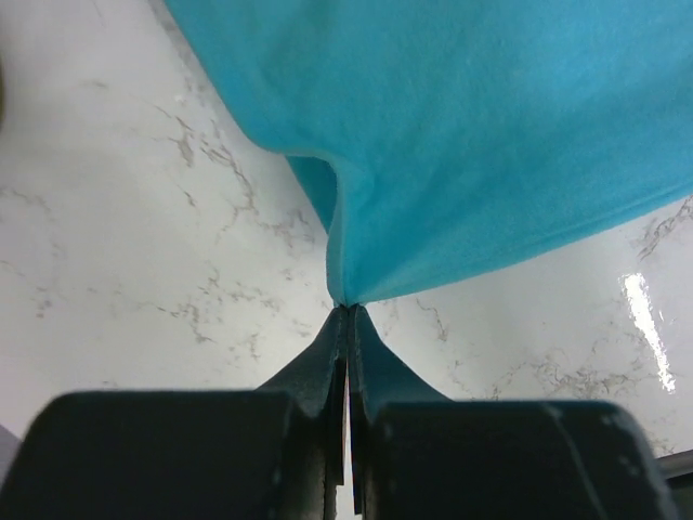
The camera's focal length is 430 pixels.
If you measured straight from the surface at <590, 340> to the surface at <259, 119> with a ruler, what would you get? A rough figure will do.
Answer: 7 inches
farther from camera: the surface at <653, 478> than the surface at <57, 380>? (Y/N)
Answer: N
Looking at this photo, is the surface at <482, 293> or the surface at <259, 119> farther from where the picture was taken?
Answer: The surface at <482, 293>
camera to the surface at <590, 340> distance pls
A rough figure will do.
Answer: 8 inches
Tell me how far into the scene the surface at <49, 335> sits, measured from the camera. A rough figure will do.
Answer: 9 inches
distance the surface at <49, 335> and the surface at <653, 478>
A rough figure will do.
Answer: 11 inches
